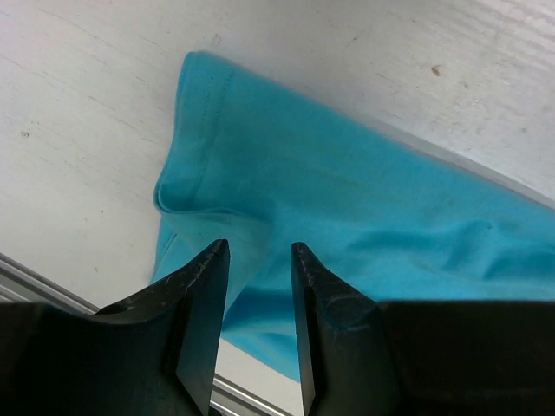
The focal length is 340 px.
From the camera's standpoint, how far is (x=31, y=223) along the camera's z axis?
0.820 feet

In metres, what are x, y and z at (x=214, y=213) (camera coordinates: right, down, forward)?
(-0.029, 0.001, 0.176)

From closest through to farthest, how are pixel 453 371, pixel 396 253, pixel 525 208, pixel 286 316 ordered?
pixel 453 371
pixel 525 208
pixel 396 253
pixel 286 316

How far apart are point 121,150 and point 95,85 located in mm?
35

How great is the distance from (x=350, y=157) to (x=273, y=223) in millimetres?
53

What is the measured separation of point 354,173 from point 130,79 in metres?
0.118

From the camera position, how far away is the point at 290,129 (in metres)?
0.152

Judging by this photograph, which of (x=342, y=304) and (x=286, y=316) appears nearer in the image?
(x=342, y=304)

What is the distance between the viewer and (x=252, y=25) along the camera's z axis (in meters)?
0.137

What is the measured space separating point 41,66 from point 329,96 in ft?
0.500

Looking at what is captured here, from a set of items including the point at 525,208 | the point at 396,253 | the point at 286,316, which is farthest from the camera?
the point at 286,316

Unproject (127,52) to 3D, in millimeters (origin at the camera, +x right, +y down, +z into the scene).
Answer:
(-67, -75, 159)

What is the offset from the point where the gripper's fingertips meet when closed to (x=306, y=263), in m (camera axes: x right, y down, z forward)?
(0.017, 0.000, -0.036)

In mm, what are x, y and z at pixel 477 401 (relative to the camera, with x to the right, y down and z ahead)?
(18, 17, 29)

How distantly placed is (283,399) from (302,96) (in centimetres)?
23.6

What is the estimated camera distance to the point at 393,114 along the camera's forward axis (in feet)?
0.456

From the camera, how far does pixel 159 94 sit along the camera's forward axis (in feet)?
0.542

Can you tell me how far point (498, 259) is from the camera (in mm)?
150

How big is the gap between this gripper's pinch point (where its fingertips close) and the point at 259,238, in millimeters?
30

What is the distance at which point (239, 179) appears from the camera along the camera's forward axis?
17.3 cm

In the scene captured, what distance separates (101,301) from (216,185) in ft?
0.559

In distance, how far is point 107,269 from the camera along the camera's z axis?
0.250 m

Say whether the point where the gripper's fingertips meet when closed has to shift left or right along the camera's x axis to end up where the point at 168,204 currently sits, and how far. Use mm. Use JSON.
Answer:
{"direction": "left", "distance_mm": 50}

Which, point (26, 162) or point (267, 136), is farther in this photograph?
point (26, 162)

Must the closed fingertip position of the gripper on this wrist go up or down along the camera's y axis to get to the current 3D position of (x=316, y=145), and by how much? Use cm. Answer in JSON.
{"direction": "up", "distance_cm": 4.6}

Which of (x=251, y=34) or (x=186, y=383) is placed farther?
(x=251, y=34)

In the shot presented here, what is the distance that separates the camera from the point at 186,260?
0.683 feet
